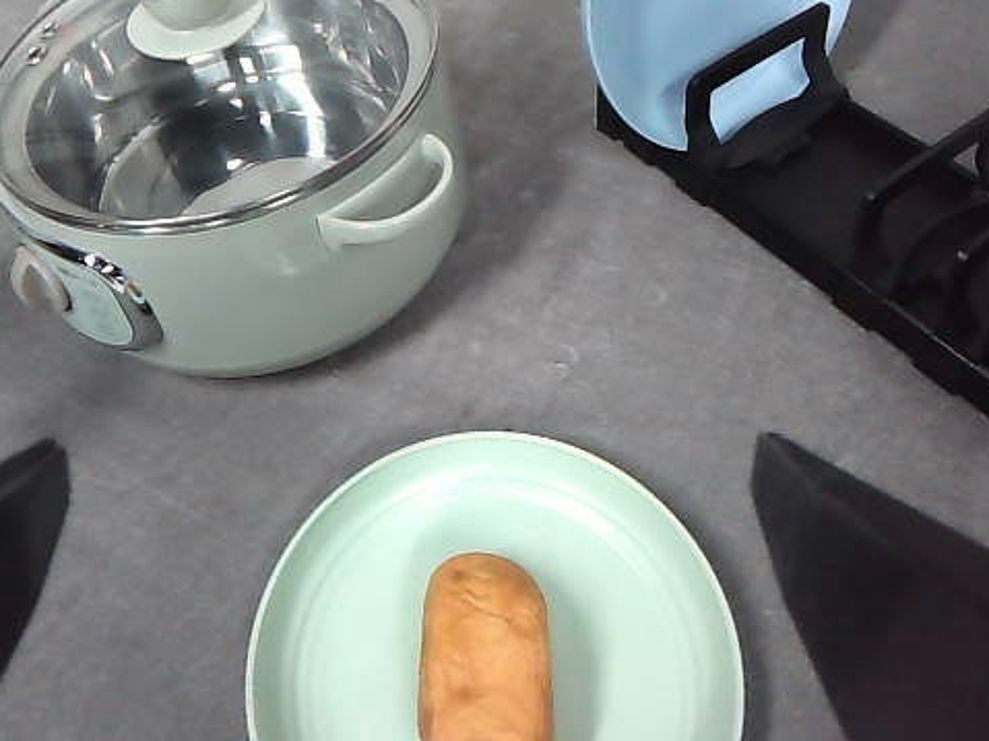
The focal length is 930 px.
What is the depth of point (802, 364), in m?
0.474
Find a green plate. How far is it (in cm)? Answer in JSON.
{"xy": [354, 620], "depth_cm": 41.2}
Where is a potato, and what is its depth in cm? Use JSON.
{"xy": [486, 649], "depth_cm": 35.3}
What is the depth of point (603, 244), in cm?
54.4
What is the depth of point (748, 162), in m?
0.547
